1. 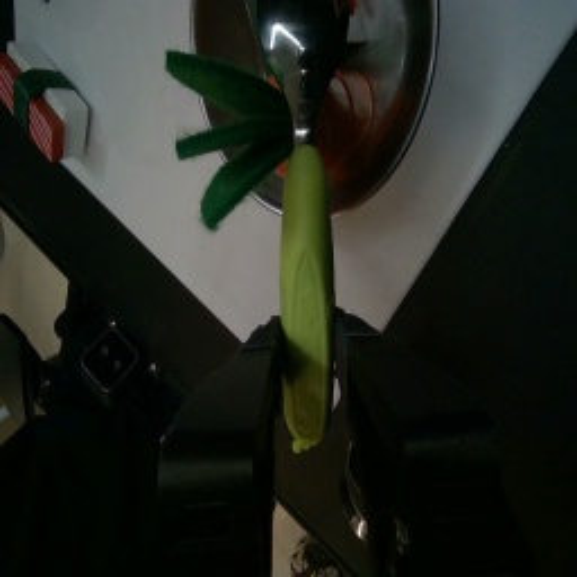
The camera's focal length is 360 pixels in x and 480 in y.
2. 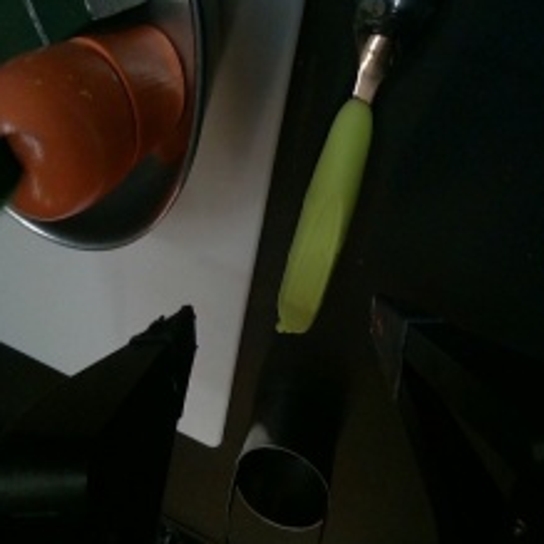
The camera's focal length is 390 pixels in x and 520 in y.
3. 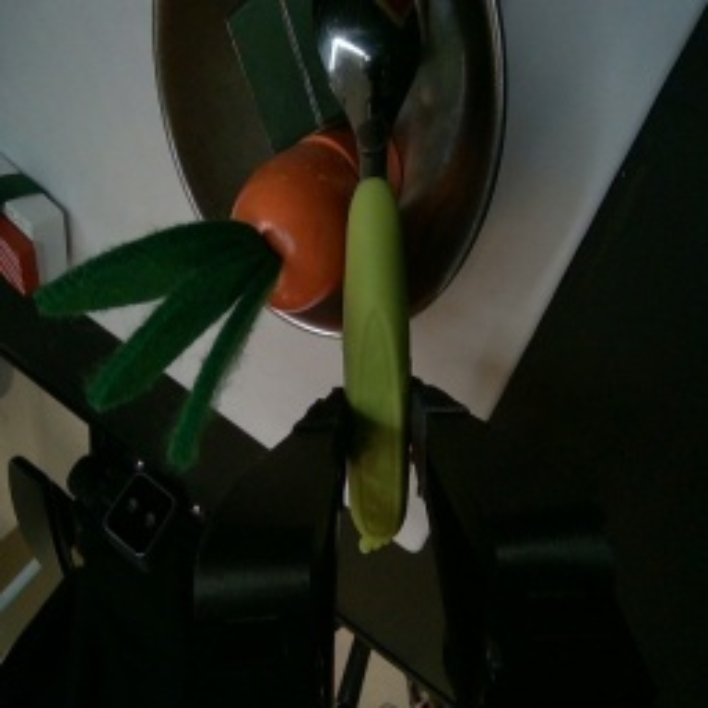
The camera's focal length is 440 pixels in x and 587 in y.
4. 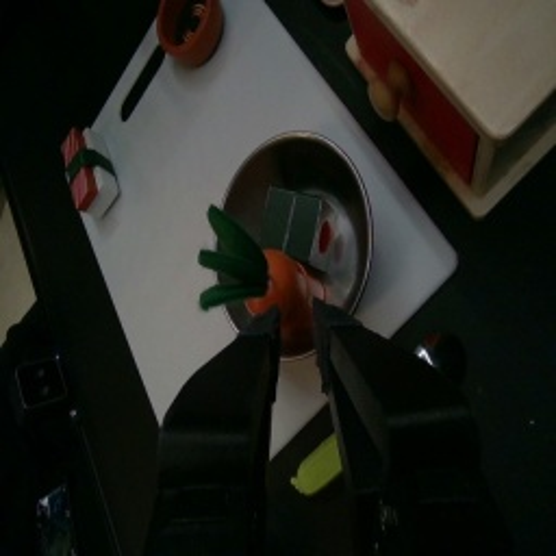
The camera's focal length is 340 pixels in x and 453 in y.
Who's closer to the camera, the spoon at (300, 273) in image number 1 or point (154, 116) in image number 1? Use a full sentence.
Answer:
Of the spoon at (300, 273) in image number 1 and point (154, 116) in image number 1, nearest the camera position is the spoon at (300, 273) in image number 1.
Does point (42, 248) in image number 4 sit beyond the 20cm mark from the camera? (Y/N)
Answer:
Y
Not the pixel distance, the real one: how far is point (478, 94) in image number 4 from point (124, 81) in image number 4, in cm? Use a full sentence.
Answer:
Taking depth into account, point (478, 94) in image number 4 and point (124, 81) in image number 4 are 37.8cm apart.
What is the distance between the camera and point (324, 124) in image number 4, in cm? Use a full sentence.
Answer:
The z-distance from the camera to point (324, 124) in image number 4 is 28.3cm.
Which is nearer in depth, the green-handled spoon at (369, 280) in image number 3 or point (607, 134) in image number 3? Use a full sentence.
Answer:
Of the green-handled spoon at (369, 280) in image number 3 and point (607, 134) in image number 3, the one in front from the camera's view is the green-handled spoon at (369, 280) in image number 3.
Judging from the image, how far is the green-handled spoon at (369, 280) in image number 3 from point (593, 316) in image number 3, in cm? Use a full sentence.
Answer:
The green-handled spoon at (369, 280) in image number 3 and point (593, 316) in image number 3 are 11.8cm apart.
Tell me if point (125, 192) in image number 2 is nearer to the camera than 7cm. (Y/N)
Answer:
N
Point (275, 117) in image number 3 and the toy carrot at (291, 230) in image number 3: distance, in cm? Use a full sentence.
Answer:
The distance separating point (275, 117) in image number 3 and the toy carrot at (291, 230) in image number 3 is roughly 4.7cm.
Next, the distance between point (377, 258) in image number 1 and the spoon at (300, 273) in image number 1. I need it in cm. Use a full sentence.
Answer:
distance from point (377, 258) in image number 1 to the spoon at (300, 273) in image number 1 is roughly 12.8cm
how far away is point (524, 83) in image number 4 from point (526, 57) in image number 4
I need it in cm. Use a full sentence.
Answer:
Measured in 3D, the distance from point (526, 57) in image number 4 to point (524, 83) in image number 4 is 0.8cm.
